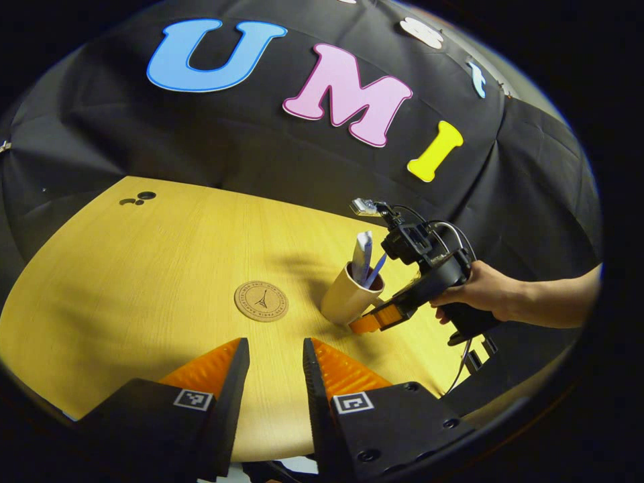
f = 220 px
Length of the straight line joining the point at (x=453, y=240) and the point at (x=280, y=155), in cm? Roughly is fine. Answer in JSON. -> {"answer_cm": 92}
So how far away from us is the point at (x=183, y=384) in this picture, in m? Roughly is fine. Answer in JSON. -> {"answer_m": 0.07}
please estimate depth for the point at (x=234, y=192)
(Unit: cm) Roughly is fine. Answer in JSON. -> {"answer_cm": 64}
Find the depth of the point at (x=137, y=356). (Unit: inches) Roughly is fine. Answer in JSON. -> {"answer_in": 6}
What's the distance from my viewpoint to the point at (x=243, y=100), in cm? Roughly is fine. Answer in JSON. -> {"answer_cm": 41}
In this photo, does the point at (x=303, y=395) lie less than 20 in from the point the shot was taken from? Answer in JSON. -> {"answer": true}
